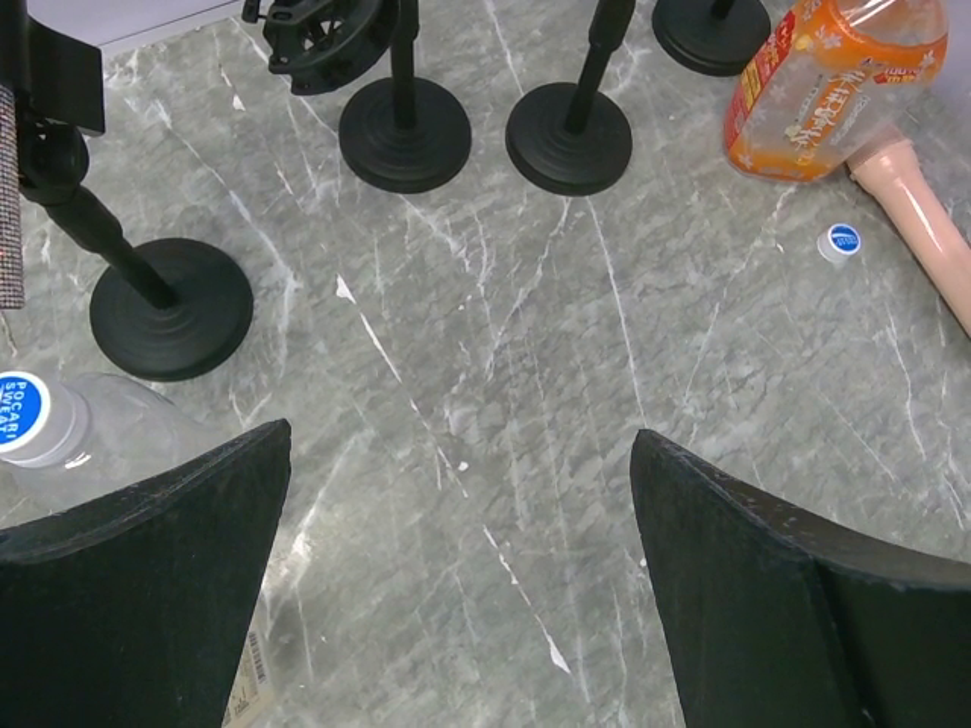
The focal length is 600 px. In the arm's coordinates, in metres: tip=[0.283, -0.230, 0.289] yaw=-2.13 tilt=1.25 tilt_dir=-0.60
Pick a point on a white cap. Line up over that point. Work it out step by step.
White cap: pixel (46, 416)
Where the gripper would land: (427, 535)
Gap right in the picture ≈ -0.138 m
Gap up in the picture ≈ 0.017 m
Picture right, in the arm's axes = (cos(yaw), sin(yaw)) = (cos(-2.13), sin(-2.13)) = (-0.531, -0.848)
Picture up, in the arm's axes = (-sin(yaw), cos(yaw)) = (0.848, -0.531)
Move = gap right × picture right + gap up × picture up = -0.138 × (-0.531, -0.848) + 0.017 × (0.848, -0.531) = (0.088, 0.108) m
Target = tip + move = (0.283, -0.230) + (0.088, 0.108) = (0.371, -0.122) m
Length of the move = √(0.088² + 0.108²) = 0.139 m
Already lined up (within 0.02 m)? 0.139 ≥ 0.02, so no
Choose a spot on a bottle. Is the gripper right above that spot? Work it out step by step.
Bottle: pixel (844, 64)
Where the gripper would land: (427, 535)
Gap right in the picture ≈ 0.267 m
Gap up in the picture ≈ 0.310 m
Picture right, in the arm's axes = (cos(yaw), sin(yaw)) = (cos(-2.13), sin(-2.13)) = (-0.531, -0.848)
Picture up, in the arm's axes = (-sin(yaw), cos(yaw)) = (0.848, -0.531)
Move = gap right × picture right + gap up × picture up = 0.267 × (-0.531, -0.848) + 0.310 × (0.848, -0.531) = (0.121, -0.391) m
Target = tip + move = (0.283, -0.230) + (0.121, -0.391) = (0.404, -0.621) m
Length of the move = √(0.121² + (-0.391)²) = 0.409 m
Lined up (within 0.02 m)? 0.409 ≥ 0.02, so no
